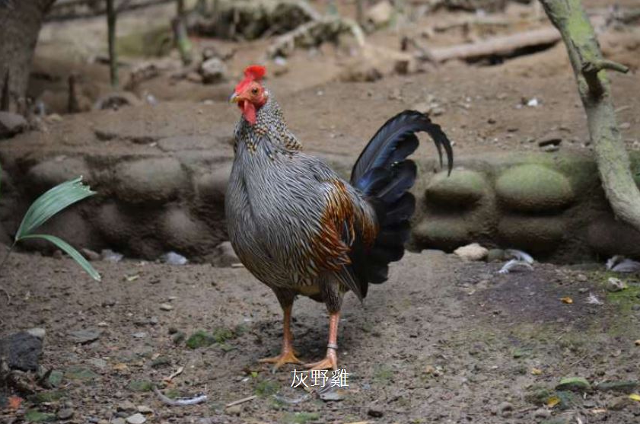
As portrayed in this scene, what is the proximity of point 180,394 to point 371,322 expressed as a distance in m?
1.30

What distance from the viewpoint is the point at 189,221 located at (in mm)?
7007

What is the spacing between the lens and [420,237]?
6551 mm

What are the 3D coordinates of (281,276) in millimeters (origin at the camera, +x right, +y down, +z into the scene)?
(-203, 345, 4574)

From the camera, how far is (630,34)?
928 cm

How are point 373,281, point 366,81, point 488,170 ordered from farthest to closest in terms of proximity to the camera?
point 366,81 > point 488,170 > point 373,281

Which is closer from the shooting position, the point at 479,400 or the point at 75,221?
the point at 479,400

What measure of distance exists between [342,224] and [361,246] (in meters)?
0.27

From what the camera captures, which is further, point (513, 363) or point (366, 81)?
point (366, 81)

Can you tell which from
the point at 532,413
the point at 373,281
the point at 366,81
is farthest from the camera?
the point at 366,81

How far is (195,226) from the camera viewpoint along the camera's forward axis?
22.9 ft

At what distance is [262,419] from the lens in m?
4.20

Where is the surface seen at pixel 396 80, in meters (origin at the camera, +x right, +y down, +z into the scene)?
(0.75, -1.30, 8.44)

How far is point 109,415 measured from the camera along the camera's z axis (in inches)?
168

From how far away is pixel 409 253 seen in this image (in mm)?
6164

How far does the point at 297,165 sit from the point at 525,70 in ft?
16.0

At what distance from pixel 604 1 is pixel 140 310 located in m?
8.35

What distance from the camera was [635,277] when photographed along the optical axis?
5.45m

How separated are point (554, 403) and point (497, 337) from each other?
749mm

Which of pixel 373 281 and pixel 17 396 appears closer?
pixel 17 396

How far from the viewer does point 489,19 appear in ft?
37.4

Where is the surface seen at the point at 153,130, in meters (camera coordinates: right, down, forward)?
(-1.48, -0.72, 7.62)

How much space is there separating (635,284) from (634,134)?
1699mm
